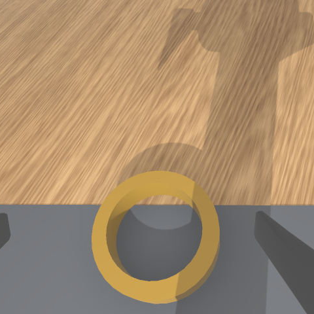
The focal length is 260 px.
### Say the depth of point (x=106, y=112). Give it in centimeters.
About 31.7 centimeters.

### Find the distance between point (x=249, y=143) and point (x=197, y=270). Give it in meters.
About 0.132 meters.

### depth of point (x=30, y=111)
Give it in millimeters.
About 349 millimeters.

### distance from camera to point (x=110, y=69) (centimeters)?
About 36.1 centimeters.

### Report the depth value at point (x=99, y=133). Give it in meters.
About 0.301 meters.

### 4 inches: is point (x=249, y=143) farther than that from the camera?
Yes.

